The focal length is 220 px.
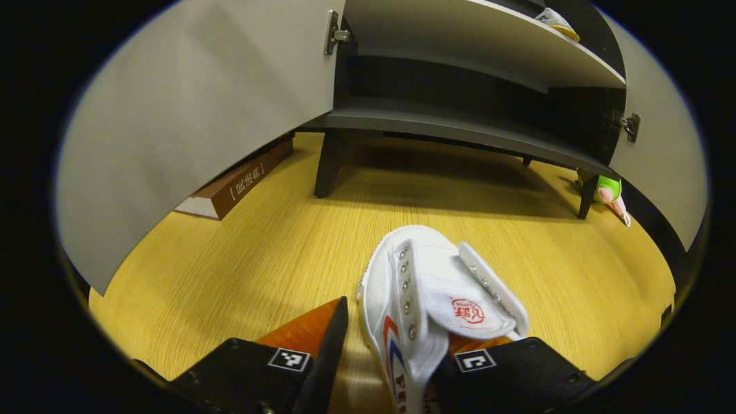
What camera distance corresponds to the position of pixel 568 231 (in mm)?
249

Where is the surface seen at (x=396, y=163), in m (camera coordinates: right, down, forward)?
(0.054, -0.097, 0.416)

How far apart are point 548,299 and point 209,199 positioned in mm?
426

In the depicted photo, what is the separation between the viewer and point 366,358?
12.8 cm

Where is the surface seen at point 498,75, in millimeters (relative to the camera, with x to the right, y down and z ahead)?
(291, -349, 352)

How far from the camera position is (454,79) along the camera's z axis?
1.273 ft

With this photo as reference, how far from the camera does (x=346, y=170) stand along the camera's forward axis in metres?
0.380

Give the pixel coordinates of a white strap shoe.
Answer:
(434, 286)

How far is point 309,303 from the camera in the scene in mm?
171

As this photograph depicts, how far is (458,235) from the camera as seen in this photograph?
0.815 feet

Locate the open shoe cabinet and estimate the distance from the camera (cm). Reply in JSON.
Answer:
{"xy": [461, 125], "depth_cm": 22.5}

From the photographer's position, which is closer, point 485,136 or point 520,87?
point 485,136

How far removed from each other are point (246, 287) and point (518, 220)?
1.191 feet

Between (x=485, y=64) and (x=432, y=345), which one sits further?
(x=485, y=64)

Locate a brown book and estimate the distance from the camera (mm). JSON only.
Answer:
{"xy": [235, 184], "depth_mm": 279}

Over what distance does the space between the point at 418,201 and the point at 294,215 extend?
0.564ft

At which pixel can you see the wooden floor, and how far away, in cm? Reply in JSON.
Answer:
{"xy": [255, 259], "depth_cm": 20.8}

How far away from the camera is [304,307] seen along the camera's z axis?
16.6 centimetres

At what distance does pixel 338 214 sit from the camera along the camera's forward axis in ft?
0.913

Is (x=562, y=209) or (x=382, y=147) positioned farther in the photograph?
(x=382, y=147)

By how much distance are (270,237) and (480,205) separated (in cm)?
29.7
